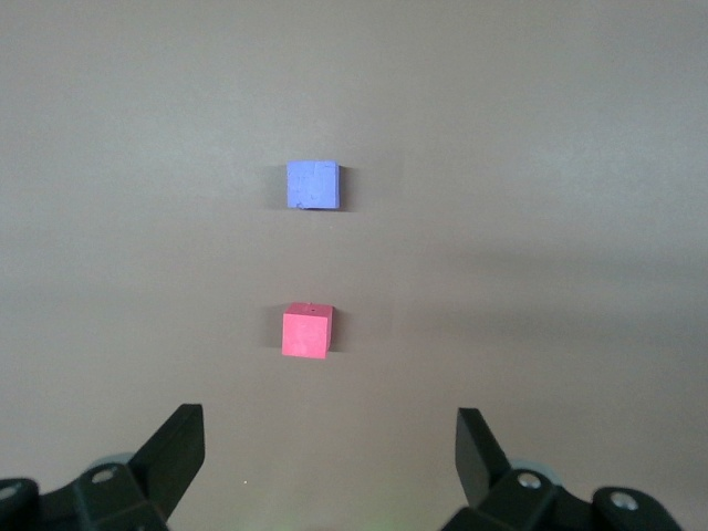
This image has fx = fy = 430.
* **lens-to-purple-blue cube at pixel x=313, y=179 distance:** 542 mm
* **width of the purple-blue cube at pixel x=313, y=179:** 63 mm
* **width (the red-pink cube at pixel x=305, y=320):** 63 mm
